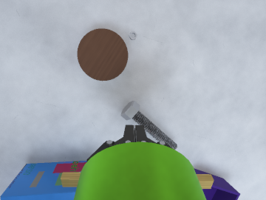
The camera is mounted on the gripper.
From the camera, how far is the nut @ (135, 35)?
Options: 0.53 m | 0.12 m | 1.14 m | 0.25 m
0.25 m
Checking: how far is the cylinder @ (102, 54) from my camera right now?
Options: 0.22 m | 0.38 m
0.22 m
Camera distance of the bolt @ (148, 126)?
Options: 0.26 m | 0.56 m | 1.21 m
0.26 m
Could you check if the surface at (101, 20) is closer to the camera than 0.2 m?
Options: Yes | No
No
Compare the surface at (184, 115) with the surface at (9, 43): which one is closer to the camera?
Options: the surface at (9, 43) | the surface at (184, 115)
the surface at (9, 43)
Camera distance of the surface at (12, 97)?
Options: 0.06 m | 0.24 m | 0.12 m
0.24 m
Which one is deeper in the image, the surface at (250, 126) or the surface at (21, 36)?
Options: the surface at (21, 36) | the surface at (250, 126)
the surface at (250, 126)
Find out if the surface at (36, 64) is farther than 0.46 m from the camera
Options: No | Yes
No
